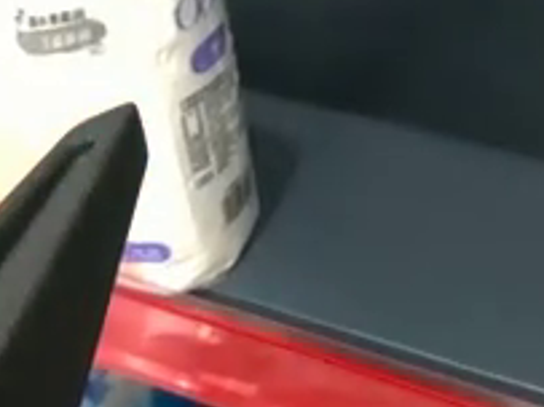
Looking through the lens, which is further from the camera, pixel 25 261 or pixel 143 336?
pixel 143 336

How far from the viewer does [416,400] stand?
32.9cm

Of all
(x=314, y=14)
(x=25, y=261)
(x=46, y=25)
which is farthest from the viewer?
(x=314, y=14)

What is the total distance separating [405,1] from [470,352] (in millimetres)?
269

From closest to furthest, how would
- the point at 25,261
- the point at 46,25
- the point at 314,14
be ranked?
1. the point at 25,261
2. the point at 46,25
3. the point at 314,14

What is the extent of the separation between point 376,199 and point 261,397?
99mm

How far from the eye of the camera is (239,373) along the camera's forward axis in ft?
1.195

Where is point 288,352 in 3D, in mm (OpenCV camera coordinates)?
(7, 58, 351)

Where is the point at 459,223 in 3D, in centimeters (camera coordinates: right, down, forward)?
(8.1, 0.9, 37.5)

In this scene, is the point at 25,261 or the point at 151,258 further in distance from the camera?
the point at 151,258

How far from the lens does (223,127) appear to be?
0.344 m

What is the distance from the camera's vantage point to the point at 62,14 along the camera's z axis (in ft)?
0.954

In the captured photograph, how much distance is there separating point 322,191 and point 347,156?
26mm

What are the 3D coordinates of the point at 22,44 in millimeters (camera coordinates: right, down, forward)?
(-81, -54, 306)

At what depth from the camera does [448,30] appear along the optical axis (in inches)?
19.49

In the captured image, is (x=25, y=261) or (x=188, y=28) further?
(x=188, y=28)

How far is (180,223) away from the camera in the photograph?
350mm

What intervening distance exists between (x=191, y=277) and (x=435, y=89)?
0.549 feet

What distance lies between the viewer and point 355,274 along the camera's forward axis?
1.194 feet

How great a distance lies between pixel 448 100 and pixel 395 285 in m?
0.127

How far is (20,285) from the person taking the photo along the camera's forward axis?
0.096 metres

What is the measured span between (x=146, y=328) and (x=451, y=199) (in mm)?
141

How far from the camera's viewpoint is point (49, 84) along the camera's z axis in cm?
31.5
